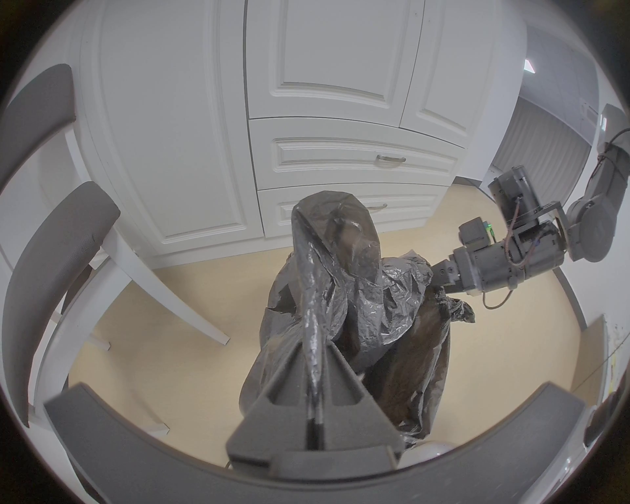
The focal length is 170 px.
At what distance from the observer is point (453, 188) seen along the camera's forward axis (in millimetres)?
1289

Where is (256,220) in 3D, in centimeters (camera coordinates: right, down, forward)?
(-18.1, -9.8, 50.8)

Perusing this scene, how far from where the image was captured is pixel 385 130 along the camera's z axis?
0.38 metres

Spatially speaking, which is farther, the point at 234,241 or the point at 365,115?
the point at 234,241

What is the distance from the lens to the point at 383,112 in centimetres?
34.1

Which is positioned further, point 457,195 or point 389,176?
point 457,195

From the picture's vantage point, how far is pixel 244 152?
0.34m

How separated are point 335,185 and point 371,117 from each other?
0.21m

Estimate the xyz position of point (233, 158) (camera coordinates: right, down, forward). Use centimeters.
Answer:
(-19.3, -22.2, 34.7)

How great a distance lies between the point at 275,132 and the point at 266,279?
435mm

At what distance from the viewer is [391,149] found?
1.406 feet

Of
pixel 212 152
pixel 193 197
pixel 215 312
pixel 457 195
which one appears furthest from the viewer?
pixel 457 195

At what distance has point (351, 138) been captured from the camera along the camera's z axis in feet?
1.25

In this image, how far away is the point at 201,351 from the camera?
385mm

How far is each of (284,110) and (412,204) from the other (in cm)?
60.1

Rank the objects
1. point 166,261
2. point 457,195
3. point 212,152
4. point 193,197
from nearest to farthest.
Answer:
1. point 212,152
2. point 193,197
3. point 166,261
4. point 457,195

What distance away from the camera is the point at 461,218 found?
943mm

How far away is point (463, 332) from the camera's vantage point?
46.2 cm

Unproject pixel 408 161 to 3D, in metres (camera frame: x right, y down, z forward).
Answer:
(0.306, -0.298, 0.470)

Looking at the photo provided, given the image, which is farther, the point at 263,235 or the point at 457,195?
the point at 457,195

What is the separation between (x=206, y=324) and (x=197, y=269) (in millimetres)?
326

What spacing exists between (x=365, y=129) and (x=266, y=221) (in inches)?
15.36

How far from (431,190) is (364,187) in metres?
0.35
